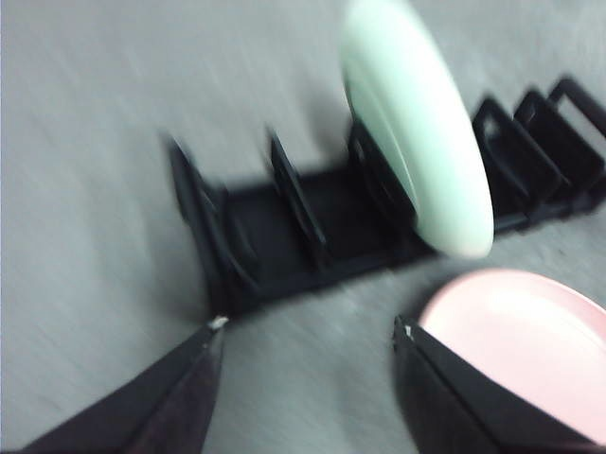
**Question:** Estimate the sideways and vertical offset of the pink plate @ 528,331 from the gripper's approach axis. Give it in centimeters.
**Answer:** right: 17.5 centimetres, then down: 13.0 centimetres

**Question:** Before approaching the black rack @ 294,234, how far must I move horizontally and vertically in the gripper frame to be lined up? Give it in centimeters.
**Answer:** left: 1.5 centimetres, then down: 6.4 centimetres

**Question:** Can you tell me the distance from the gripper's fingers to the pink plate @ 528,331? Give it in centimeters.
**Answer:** around 29.0 centimetres

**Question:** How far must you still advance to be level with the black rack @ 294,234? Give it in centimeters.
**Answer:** around 23.9 centimetres

